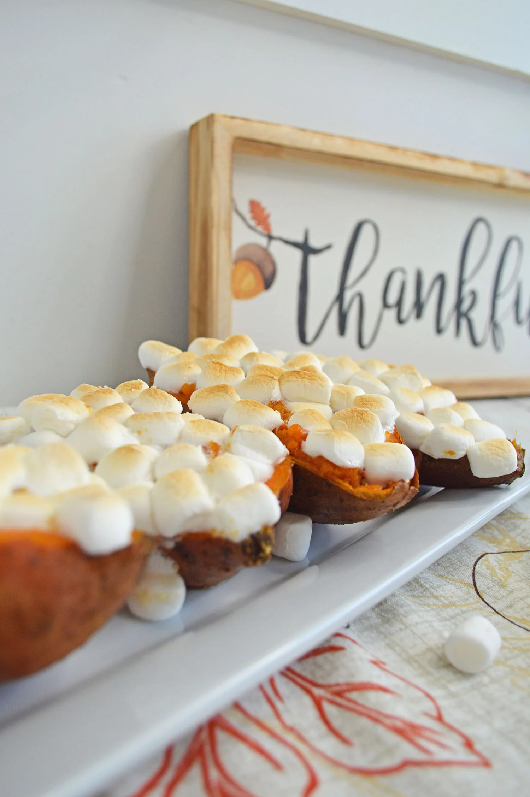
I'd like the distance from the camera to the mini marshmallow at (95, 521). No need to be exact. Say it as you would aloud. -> one hundred thirty-two millimetres
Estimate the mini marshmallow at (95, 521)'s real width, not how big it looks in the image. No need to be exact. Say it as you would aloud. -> fourteen millimetres
